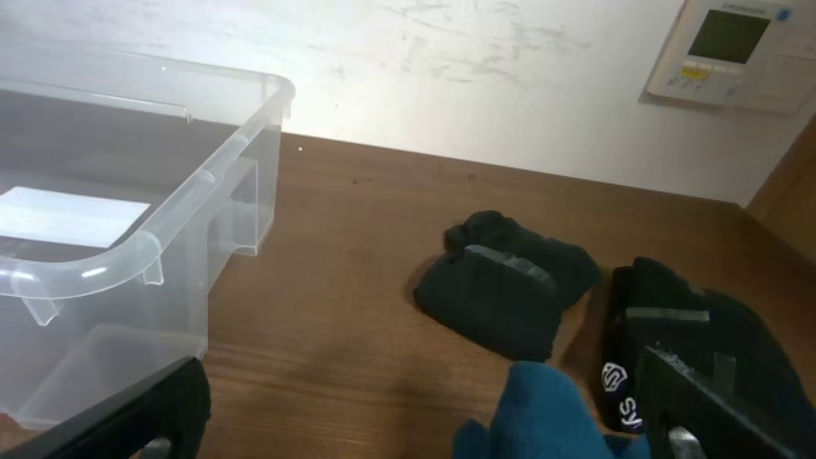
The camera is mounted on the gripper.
Q: quick check: the blue garment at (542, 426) left or right of the tool tip
A: right
Q: What forward distance along the approach axis separates the fingertips from the blue garment?
A: 3.9 centimeters
Q: In the wrist camera's image, what's the vertical gap between the blue garment and the gripper's pointing direction?
A: down: 6.2 centimeters
